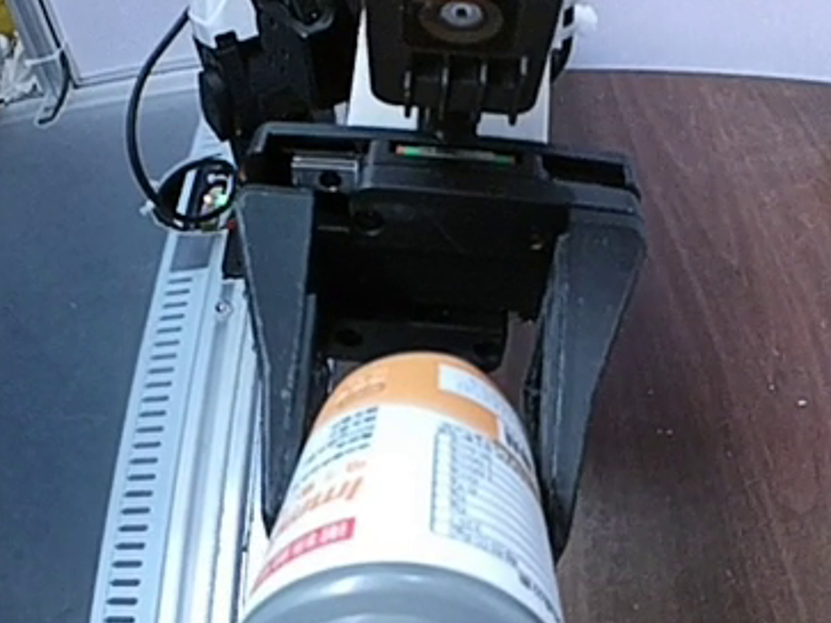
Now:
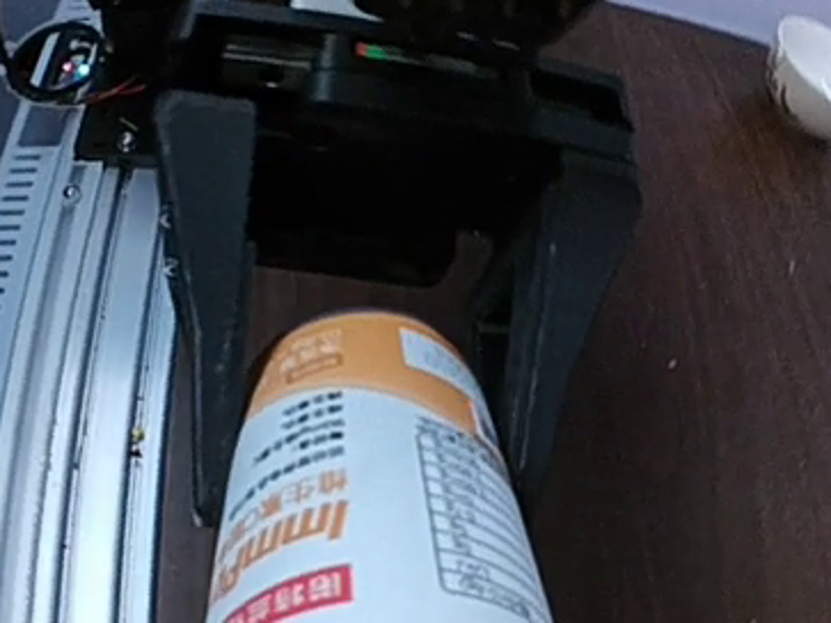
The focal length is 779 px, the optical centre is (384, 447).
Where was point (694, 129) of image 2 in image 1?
[796, 178]
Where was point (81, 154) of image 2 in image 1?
[228, 273]
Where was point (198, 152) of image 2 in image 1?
moved
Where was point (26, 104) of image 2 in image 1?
[174, 234]
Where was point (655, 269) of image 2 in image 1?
[775, 315]
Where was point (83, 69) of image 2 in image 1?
[222, 199]
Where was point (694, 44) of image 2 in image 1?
[784, 98]
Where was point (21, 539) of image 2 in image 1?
[195, 615]
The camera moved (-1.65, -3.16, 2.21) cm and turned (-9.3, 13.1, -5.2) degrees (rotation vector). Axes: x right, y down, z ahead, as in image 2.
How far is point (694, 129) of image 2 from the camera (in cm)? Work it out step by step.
Match in image 1: (796, 178)
Lens distortion: too large to triangulate
Depth: about 53.6 cm
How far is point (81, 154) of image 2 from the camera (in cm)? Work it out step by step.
Match in image 1: (228, 273)
Lens distortion: too large to triangulate
Depth: about 42.6 cm
